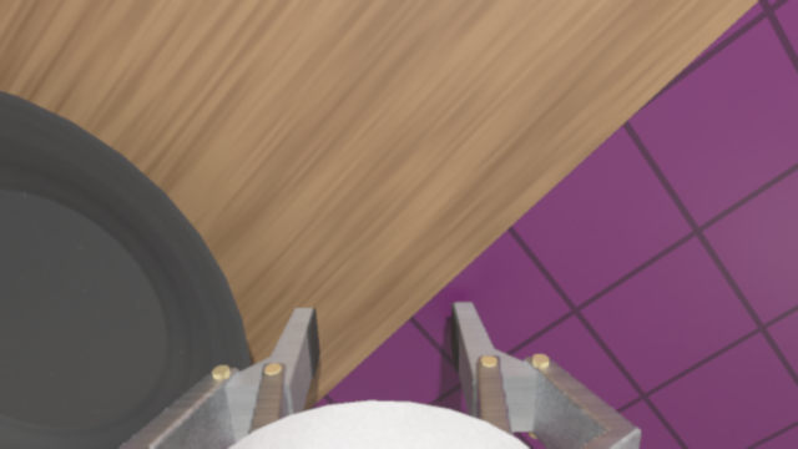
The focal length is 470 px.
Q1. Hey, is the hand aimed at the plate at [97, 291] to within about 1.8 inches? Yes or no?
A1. no

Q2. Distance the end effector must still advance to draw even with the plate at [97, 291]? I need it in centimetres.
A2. Estimated 0.8 centimetres.

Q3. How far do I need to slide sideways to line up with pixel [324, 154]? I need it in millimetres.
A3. Approximately 21 millimetres to the left.

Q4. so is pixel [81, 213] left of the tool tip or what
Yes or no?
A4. yes

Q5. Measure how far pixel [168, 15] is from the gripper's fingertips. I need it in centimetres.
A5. roughly 13.0 centimetres

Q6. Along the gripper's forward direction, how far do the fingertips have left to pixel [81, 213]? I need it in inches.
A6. That'd be 0.3 inches.

